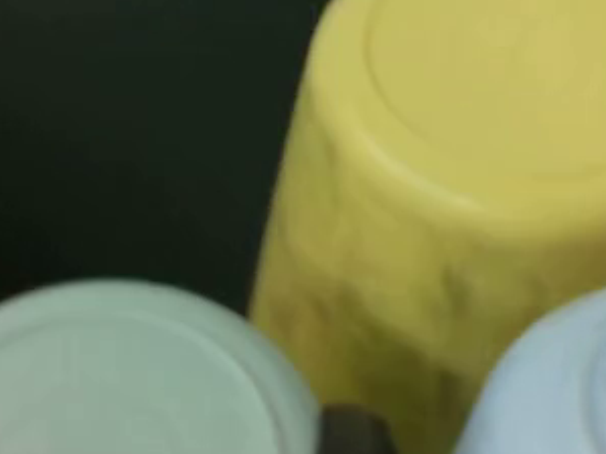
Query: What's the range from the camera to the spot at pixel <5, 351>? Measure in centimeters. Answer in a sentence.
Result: Along the camera's viewing axis, the spot at pixel <5, 351> is 15.2 centimeters out.
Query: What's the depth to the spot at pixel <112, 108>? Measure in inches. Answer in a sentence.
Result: The camera sees the spot at pixel <112, 108> at a depth of 13.6 inches.
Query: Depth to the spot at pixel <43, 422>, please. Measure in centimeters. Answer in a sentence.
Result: The camera sees the spot at pixel <43, 422> at a depth of 14.4 centimeters.
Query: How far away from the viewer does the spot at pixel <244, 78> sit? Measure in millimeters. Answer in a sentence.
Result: From the lens, the spot at pixel <244, 78> is about 351 millimeters away.
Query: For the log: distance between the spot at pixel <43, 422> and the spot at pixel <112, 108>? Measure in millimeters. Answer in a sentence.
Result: distance from the spot at pixel <43, 422> to the spot at pixel <112, 108> is roughly 211 millimeters
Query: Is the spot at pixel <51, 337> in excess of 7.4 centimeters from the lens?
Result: Yes.
